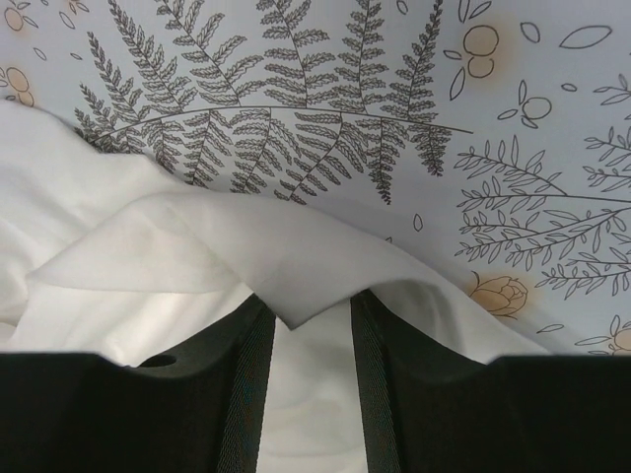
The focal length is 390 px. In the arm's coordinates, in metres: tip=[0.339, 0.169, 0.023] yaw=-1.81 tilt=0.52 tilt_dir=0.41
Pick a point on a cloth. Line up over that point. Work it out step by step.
Cloth: at (123, 258)
Where the gripper would land: (312, 290)
Gap right in the image: about -0.077 m
Gap up in the image: about 0.007 m
Image right, in the arm's axes = (cos(yaw), sin(yaw)) = (cos(-1.81), sin(-1.81)) = (-0.237, -0.972)
Image up, in the arm's axes = (-sin(yaw), cos(yaw)) = (0.972, -0.237)
Move = gap right * image right + gap up * image up = -0.077 * (-0.237, -0.972) + 0.007 * (0.972, -0.237) = (0.025, 0.073) m
New position = tip + move = (0.339, 0.169) + (0.025, 0.073) = (0.364, 0.242) m
Length of the move = sqrt(0.025^2 + 0.073^2) = 0.077 m
Lined up to begin with (within 0.02 m)? 0.077 >= 0.02, so no
